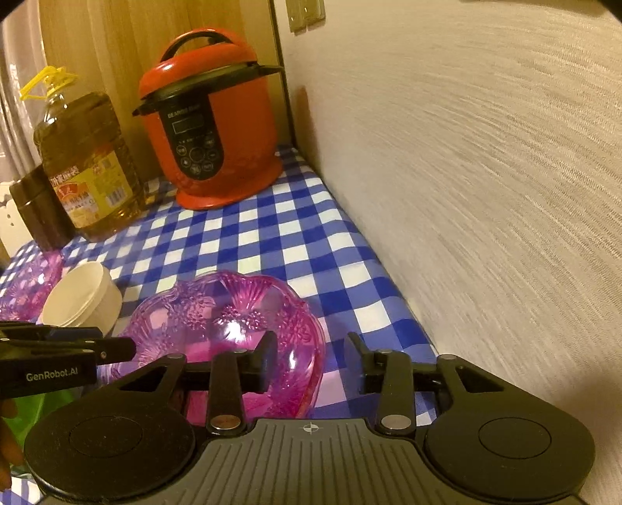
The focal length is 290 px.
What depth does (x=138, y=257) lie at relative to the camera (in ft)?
1.266

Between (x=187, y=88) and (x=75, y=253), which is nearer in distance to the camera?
(x=187, y=88)

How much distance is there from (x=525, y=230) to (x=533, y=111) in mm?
55

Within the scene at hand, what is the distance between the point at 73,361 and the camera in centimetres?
11.2

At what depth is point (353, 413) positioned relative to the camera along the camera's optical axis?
194 millimetres

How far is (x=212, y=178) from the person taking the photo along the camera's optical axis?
0.406 metres

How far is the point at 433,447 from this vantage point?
0.047 meters

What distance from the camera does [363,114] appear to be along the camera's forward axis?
9.73 inches

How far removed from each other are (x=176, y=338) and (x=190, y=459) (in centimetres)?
22.0

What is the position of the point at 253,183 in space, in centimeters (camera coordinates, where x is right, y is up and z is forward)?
(-9.1, 13.8, 44.9)

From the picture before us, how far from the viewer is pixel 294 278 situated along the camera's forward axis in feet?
1.010

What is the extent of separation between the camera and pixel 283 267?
323 mm

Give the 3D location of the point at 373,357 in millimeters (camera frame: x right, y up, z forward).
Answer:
(22, -31, 96)

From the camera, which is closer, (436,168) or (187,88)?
(436,168)

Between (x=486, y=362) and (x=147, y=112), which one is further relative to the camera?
(x=147, y=112)

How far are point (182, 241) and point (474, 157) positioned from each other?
385 millimetres

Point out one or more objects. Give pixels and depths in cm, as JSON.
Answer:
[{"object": "red pressure cooker", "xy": [212, 120], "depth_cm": 34.1}, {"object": "oil bottle", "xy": [89, 166], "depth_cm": 36.1}]

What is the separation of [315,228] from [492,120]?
27.5 cm
